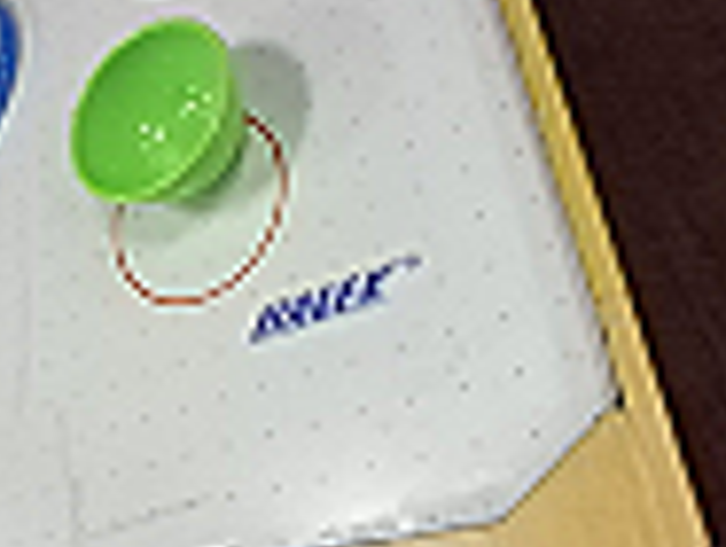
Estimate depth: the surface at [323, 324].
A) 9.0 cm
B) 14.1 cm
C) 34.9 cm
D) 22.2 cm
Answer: C
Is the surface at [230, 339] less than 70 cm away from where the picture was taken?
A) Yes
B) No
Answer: A
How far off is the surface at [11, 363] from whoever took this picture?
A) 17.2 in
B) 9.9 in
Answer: A
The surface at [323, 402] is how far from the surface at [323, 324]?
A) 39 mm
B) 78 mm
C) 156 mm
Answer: A
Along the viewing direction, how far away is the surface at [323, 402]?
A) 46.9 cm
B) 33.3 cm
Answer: B
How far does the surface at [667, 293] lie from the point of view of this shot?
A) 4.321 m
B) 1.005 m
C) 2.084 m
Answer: B
